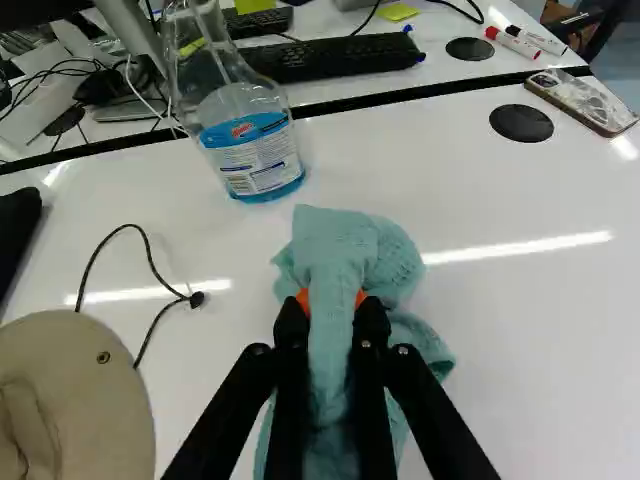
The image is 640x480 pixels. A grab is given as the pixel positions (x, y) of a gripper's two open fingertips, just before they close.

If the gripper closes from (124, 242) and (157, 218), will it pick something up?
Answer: No

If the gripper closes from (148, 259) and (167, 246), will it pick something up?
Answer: Yes

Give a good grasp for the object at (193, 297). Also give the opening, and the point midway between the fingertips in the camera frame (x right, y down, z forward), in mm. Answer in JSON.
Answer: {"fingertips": [[145, 287], [183, 260]], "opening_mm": 49, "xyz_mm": [-192, 29, 278]}

